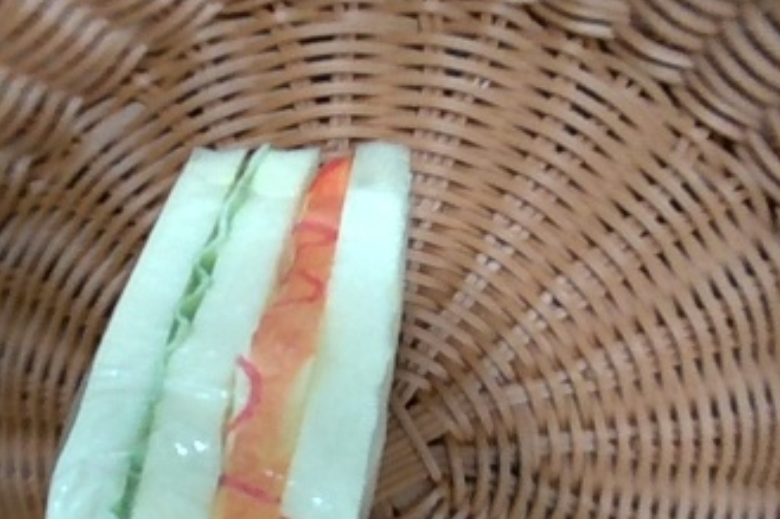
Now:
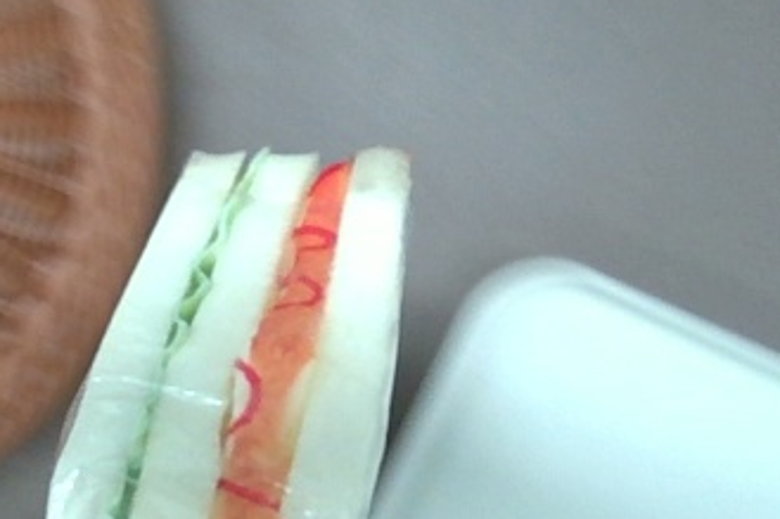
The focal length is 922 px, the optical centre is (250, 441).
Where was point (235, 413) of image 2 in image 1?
moved
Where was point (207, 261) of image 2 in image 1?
moved
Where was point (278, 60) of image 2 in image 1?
out of view
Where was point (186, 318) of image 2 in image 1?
moved
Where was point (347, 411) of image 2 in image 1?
moved
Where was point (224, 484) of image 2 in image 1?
moved
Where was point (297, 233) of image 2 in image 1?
moved
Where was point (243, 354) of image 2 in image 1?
moved
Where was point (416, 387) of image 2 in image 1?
out of view
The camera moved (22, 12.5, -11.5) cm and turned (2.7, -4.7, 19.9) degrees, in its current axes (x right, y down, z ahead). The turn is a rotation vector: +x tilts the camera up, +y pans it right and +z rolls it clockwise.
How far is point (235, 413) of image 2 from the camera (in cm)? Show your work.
Match in image 1: it moved, so can't triangulate
Estimated depth: about 14.8 cm
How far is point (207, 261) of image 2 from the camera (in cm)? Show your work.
Match in image 1: it moved, so can't triangulate
Estimated depth: about 17.2 cm
